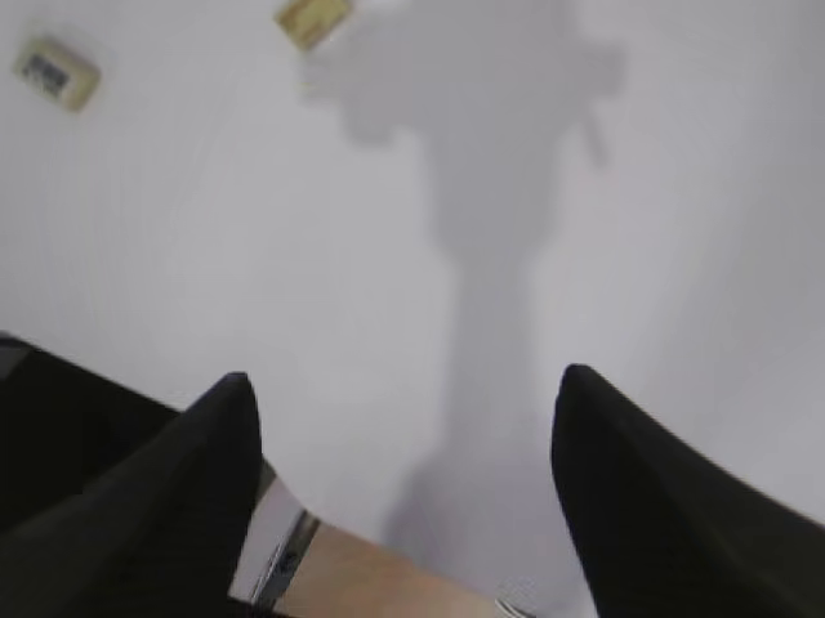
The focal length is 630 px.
What is the up/down distance the TCP must travel in the tool frame to align with the yellow eraser at (307, 19)?
A) up 63 millimetres
B) down 63 millimetres
A
Say whether the arm needs to shift left or right to align with the yellow eraser at (307, 19).
A) right
B) left
B
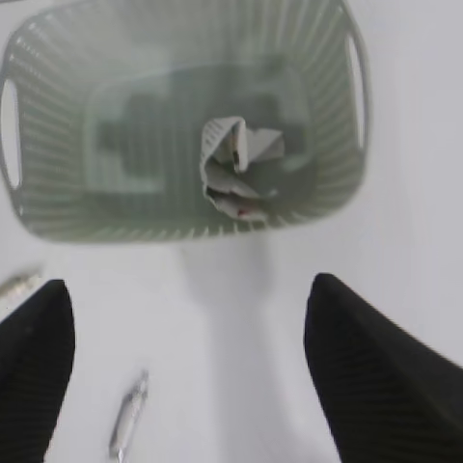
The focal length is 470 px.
What is the up/down distance the TCP must travel in the tool frame to align with the sage-green basket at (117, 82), in millimeters?
Up 15 millimetres
Say whether the arm needs to shift left or right to align with the sage-green basket.
A) left
B) right
A
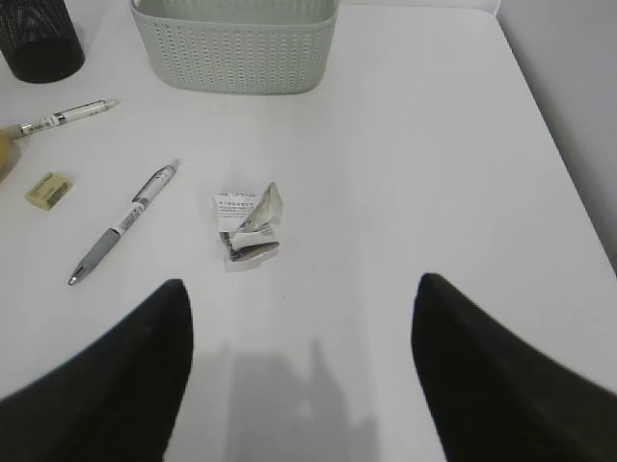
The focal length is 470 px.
What is the up/down distance the TCP must travel in the tool frame to align with the basket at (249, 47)?
A) up 28 millimetres
B) down 28 millimetres
A
Say whether the arm needs to shift left or right to align with the yellow eraser at (50, 190).
A) left
B) right
A
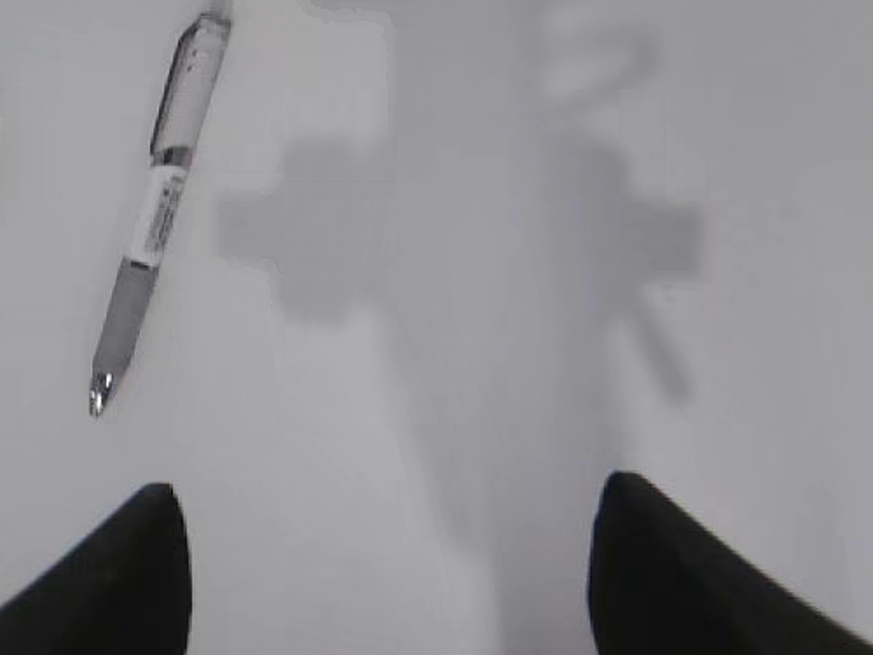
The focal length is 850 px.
What is the up/down distance the TCP must travel in the tool frame to align with the grey pen?
A) down 50 millimetres
B) up 50 millimetres
B
Say whether the arm needs to shift left or right to align with the grey pen.
A) left
B) right
A
